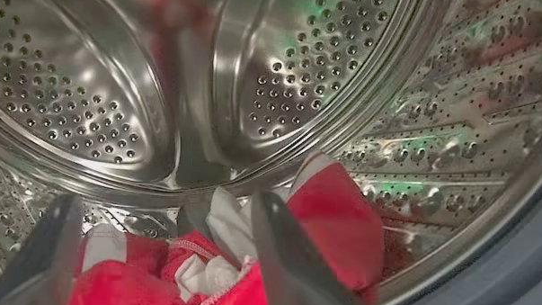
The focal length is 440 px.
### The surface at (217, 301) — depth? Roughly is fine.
0.21 meters

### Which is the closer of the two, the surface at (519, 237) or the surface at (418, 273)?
The surface at (519, 237)

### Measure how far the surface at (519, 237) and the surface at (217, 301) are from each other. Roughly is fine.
0.13 meters

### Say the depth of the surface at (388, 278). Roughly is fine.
0.24 meters

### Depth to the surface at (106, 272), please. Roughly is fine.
0.24 meters

